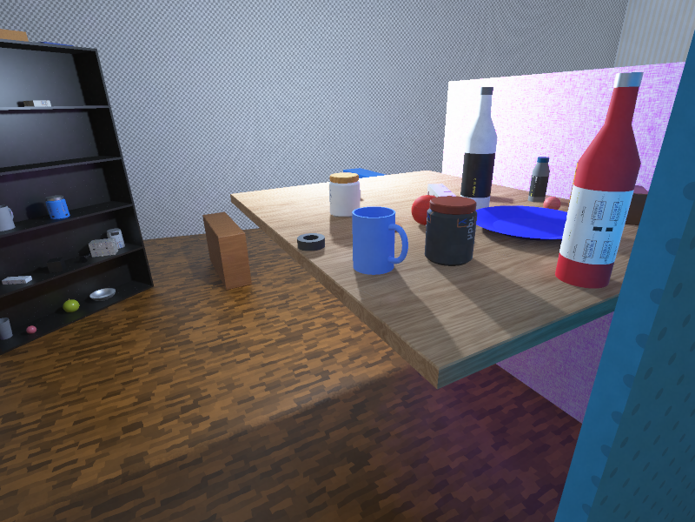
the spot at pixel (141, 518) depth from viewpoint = 104.5 cm
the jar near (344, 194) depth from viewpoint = 94.6 cm
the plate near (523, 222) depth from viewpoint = 89.5 cm
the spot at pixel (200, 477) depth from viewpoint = 115.6 cm
